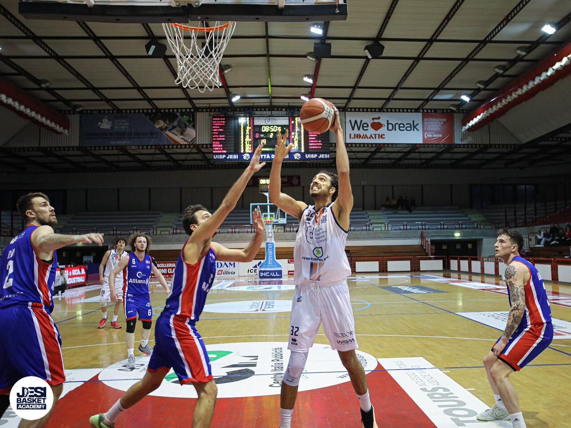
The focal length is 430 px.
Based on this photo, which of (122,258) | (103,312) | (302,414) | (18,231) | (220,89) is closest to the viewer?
(302,414)

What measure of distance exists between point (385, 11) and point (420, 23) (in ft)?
4.41

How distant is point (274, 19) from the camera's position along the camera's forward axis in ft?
19.3

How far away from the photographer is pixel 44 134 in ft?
65.8

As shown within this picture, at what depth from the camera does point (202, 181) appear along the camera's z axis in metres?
33.3

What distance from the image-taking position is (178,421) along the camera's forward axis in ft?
12.9

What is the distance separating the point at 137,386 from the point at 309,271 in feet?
5.25

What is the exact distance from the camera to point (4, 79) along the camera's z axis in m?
16.6

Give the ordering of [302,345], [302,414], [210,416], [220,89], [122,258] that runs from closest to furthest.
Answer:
[210,416] → [302,345] → [302,414] → [122,258] → [220,89]

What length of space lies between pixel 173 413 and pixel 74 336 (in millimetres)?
5163

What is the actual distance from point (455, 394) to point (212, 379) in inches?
109

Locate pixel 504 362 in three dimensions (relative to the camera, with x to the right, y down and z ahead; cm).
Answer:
(184, 125, 359)

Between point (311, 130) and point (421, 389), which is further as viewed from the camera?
point (421, 389)

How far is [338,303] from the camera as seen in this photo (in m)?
3.49

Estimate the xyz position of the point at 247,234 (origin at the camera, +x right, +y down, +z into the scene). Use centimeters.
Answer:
(-246, 131, 2764)

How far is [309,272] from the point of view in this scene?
3.58 meters

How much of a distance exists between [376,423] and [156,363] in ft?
6.52

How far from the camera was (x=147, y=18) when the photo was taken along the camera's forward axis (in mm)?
5699

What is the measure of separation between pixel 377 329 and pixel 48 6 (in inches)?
290

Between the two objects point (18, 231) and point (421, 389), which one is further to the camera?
point (18, 231)

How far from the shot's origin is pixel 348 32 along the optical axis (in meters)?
14.0

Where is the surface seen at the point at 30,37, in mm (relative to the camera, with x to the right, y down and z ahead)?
(-8158, -5645, 13680)

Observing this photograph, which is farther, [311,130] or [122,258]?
[122,258]
